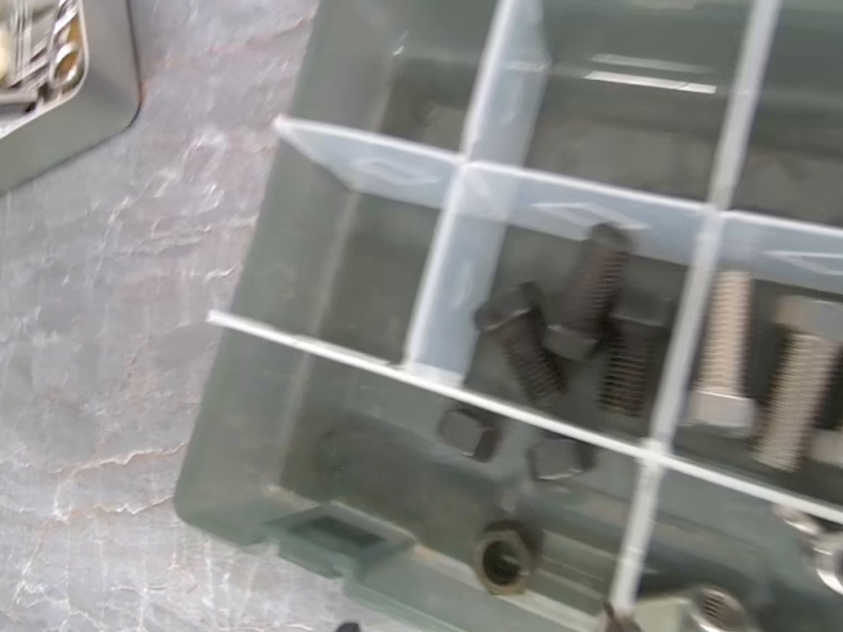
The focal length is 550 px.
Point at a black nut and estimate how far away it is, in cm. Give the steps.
Pixel: (508, 545)
Endpoints: (474, 553), (539, 561)
Apparent size = sqrt((539 - 474)^2 + (561 - 553)^2) = 65 px
Physical size: about 2.3 cm
Distance from the camera = focal length * physical size / apparent size = 550 * 2.3 / 65 = 19.5 cm
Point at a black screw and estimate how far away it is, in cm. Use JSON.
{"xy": [508, 316], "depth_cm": 19.0}
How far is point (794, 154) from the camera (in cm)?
19.2
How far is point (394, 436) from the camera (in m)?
0.220
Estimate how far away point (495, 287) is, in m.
0.216
